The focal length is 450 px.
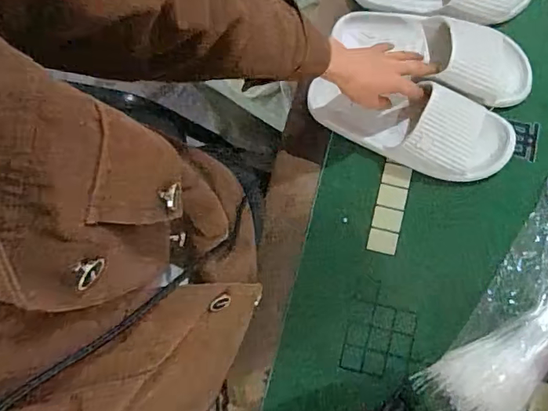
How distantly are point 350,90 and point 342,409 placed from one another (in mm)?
405

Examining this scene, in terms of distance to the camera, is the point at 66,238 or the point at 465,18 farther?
the point at 465,18

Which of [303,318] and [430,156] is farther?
[303,318]

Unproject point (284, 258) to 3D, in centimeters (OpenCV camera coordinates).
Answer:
(2.0, 7.0, 66.0)

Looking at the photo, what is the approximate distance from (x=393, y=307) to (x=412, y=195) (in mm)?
151

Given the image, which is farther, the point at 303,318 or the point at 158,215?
the point at 303,318

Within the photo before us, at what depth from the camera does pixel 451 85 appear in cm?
56.4

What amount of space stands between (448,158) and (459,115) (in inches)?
2.37

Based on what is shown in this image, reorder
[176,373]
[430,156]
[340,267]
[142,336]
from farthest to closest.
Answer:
[340,267] → [430,156] → [176,373] → [142,336]

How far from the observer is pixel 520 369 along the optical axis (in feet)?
1.815

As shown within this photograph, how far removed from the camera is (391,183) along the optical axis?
0.623 meters

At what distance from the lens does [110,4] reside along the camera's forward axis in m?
0.253

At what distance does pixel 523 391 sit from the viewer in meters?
0.559

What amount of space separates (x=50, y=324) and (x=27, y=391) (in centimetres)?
3.0

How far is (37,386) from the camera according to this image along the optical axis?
0.258 metres

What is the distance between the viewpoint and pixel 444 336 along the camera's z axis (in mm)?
595

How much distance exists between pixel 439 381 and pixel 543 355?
0.440 feet

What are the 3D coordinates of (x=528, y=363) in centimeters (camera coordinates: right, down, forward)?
(31.9, 19.6, 55.2)

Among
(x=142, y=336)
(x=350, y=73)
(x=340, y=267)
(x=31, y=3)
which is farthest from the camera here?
(x=340, y=267)

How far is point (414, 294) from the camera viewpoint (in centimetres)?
61.2

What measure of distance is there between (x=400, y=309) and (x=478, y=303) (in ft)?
0.341

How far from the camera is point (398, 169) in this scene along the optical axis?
61.9 centimetres

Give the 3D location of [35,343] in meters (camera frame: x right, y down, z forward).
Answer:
(-0.108, 0.062, 0.251)
